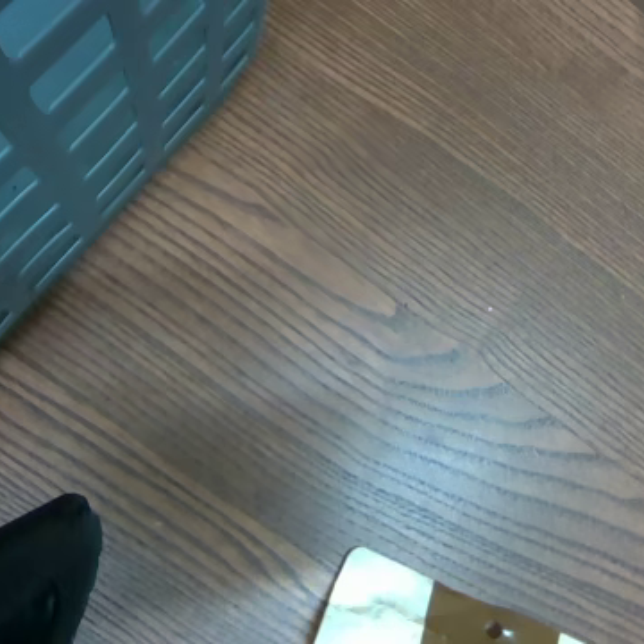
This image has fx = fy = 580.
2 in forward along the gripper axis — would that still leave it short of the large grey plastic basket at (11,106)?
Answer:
Yep.
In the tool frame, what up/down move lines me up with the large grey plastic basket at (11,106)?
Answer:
Up by 59 mm.
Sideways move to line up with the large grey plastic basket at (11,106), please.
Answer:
Left by 84 mm.
